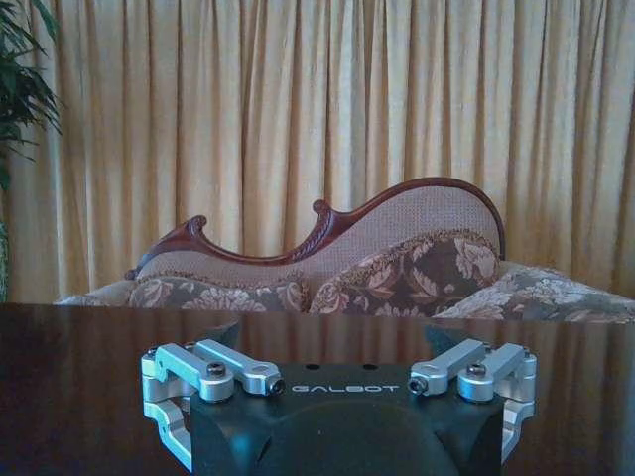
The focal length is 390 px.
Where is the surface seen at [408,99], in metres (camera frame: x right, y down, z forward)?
(0.543, -0.805, 2.210)

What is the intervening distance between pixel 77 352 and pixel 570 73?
2620 millimetres

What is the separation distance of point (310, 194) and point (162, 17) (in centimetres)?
132.9

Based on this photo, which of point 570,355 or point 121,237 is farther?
point 121,237

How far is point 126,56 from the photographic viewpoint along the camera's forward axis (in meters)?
2.239

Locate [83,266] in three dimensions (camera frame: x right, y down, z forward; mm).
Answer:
(-1413, 160, 2375)

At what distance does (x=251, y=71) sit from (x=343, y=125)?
61.8 cm

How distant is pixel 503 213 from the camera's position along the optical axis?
2.202 metres

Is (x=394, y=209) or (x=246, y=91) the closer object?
(x=394, y=209)

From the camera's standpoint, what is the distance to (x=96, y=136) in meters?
2.291

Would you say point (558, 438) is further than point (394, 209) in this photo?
No

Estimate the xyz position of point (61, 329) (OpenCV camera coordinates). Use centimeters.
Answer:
(-32.3, 11.5, 49.2)

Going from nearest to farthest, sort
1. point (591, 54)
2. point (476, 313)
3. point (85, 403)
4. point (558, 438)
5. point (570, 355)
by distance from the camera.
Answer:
point (558, 438) → point (85, 403) → point (570, 355) → point (476, 313) → point (591, 54)

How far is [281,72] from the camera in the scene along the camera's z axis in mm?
2216

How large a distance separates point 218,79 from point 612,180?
232.8 centimetres

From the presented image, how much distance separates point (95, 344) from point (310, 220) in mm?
1842

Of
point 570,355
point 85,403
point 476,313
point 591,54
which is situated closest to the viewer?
point 85,403

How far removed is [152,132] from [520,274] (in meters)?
2.060

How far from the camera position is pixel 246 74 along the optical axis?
2221 mm

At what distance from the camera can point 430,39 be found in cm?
217.6

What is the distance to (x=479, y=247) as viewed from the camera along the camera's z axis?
1453mm

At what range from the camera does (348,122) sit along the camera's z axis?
85.97 inches

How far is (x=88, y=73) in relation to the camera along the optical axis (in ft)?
7.400
